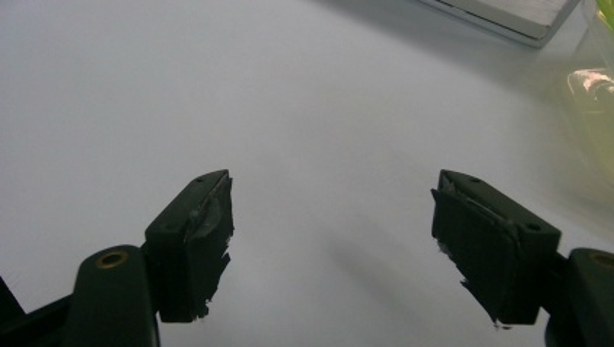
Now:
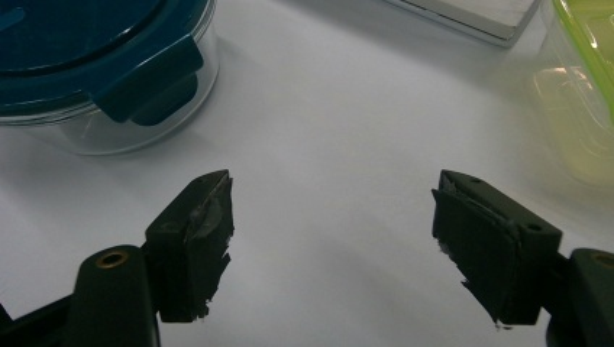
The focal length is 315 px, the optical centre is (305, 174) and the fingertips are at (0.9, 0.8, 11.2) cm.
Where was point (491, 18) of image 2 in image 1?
[523, 16]
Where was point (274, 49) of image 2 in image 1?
[290, 45]
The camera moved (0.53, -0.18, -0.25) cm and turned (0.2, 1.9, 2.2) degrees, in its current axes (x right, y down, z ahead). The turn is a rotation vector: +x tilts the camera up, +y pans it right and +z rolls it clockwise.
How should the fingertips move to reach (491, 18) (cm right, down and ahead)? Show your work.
Match in image 1: (523, 16)
Lens distortion: small
Corrected for the turn = (523, 16) rotated by (-0.2, -1.9, -2.2) degrees = (502, 13)
Parallax in x = 502 - 491 = 11 px
Pixels from centre = 502 - 305 = 197 px
Depth = (focal length · move right - pixels from centre · move ahead) / parallax = (315 · 0.53 - 197 · (-0.25)) / 11 = (166.95 - (-49.25)) / 11 = 216.2 / 11 = 19.7 cm
Right of the camera ≈ 11.8 cm
Down from the camera ≈ -10.0 cm
From the fingertips = (right, down, depth) - fingertips = (11.8, -10.0, 19.7) - (0.9, 0.8, 11.2) = (10.9, -10.8, 8.5) cm
Would the fingertips close on that exact spot? no
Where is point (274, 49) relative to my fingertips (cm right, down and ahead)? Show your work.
Match in image 1: (290, 45)
Lens distortion: small
Corrected for the turn = (290, 45) rotated by (-0.2, -1.9, -2.2) degrees = (275, 47)
Parallax in y = 47 - 49 = -2 px, too small to triangulate
Depth ≈ 22.9 cm
Right of the camera = (x - centre x) · depth / focal length = (274 - 305) · 22.9 / 315 = -2.3 cm
Down from the camera = (y - centre y) · depth / focal length = (49 - 174) · 22.9 / 315 = -9.1 cm
From the fingertips = (right, down, depth) - fingertips = (-2.3, -9.1, 22.9) - (0.9, 0.8, 11.2) = (-3.2, -9.9, 11.7) cm
Would the fingertips close on that exact spot? no
